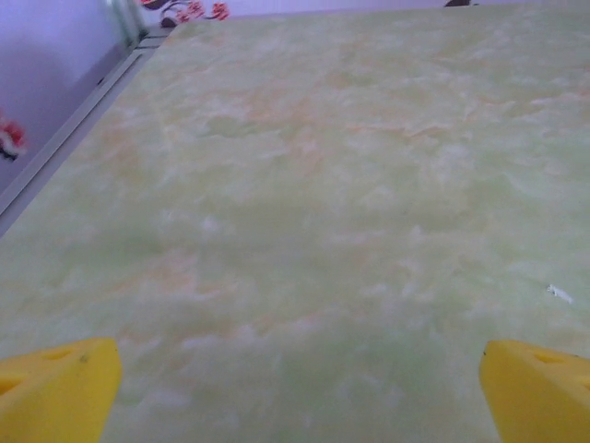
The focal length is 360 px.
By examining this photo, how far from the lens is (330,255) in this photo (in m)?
0.188

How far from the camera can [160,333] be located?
168 millimetres

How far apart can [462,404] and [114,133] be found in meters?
0.291

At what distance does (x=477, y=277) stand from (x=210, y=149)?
18.8 centimetres

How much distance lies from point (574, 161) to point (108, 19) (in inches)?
20.08

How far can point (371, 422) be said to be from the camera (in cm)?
13.5

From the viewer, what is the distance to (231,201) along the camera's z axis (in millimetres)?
221

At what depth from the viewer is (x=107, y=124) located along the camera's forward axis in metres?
0.296

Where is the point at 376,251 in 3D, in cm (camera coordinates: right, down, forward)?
(4.2, 1.6, 18.6)

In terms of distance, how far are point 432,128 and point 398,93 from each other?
2.00 inches

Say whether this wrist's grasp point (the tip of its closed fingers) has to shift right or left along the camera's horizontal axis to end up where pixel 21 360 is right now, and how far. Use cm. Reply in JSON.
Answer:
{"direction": "left", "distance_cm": 5.9}

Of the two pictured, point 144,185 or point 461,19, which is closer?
point 144,185

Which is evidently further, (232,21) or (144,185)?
(232,21)

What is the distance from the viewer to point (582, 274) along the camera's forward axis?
0.166 m

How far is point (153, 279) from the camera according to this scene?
189 mm

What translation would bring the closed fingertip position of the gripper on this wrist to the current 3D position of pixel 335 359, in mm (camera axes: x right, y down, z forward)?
(16, 28, 57)

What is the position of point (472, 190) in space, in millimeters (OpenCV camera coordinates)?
(102, -18, 206)

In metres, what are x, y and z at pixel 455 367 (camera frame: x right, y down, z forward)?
(0.065, 0.059, 0.145)

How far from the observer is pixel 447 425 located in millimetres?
132

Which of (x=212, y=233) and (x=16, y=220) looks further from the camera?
(x=16, y=220)

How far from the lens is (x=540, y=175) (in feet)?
0.686

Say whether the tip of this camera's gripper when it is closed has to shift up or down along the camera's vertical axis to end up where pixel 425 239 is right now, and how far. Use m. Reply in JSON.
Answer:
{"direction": "up", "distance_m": 0.020}

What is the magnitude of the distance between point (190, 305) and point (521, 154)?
21.3 cm

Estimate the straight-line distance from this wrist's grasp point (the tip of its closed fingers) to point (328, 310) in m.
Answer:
0.074

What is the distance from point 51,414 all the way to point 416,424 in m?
0.118

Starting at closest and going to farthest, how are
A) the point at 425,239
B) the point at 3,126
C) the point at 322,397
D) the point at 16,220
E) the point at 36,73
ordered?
the point at 322,397
the point at 425,239
the point at 16,220
the point at 3,126
the point at 36,73

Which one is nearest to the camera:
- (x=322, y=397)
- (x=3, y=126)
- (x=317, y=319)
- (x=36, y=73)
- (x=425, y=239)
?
(x=322, y=397)
